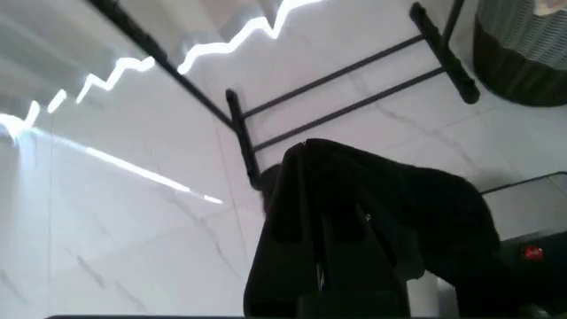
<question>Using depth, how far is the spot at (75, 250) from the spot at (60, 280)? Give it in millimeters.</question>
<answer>It's about 116 millimeters.</answer>
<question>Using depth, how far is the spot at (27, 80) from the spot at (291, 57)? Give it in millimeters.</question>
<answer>It's about 1028 millimeters.</answer>
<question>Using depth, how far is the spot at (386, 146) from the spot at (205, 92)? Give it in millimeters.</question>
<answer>It's about 705 millimeters.</answer>
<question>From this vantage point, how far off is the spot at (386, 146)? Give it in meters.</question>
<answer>Somewhere near 0.881 meters.</answer>
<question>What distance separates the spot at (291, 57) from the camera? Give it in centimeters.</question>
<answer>The camera is 107.6 centimeters from the spot at (291, 57).</answer>
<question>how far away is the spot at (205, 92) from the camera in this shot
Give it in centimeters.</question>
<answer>Roughly 112.9 centimeters from the viewpoint.</answer>
